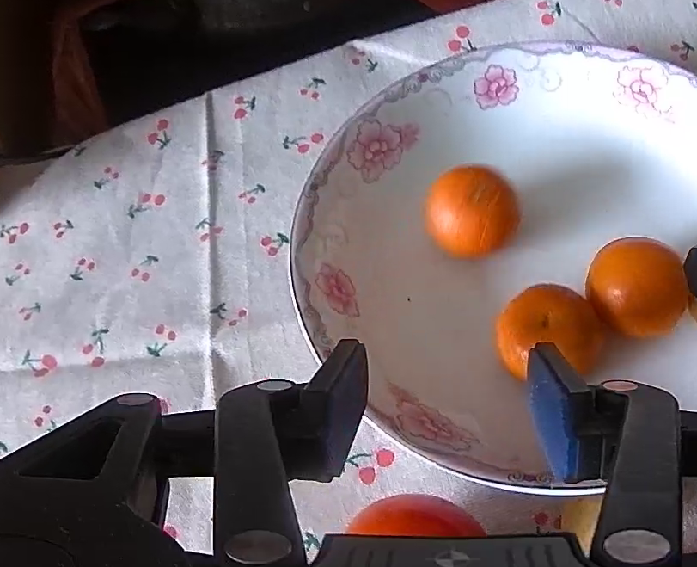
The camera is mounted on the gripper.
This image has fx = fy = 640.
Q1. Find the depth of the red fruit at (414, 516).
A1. 6.3in

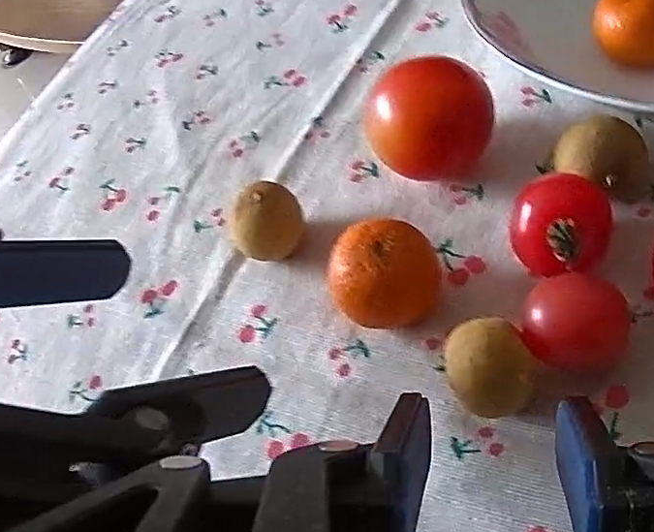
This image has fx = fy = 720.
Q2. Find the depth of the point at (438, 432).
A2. 7.6in

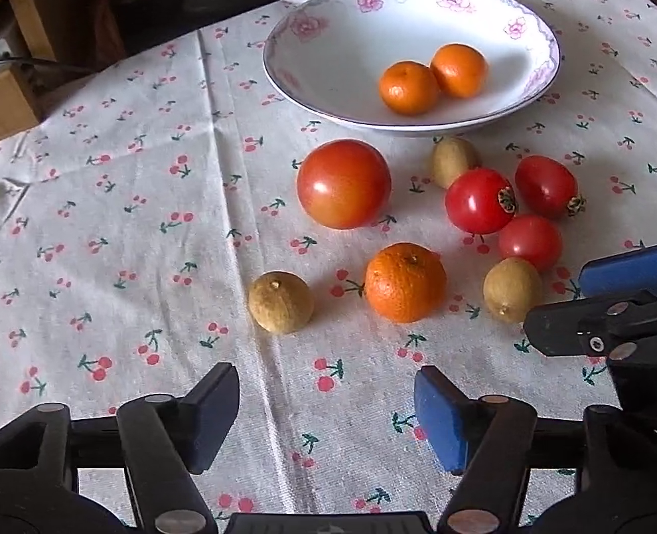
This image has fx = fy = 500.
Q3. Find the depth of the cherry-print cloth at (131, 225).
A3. 10.3in

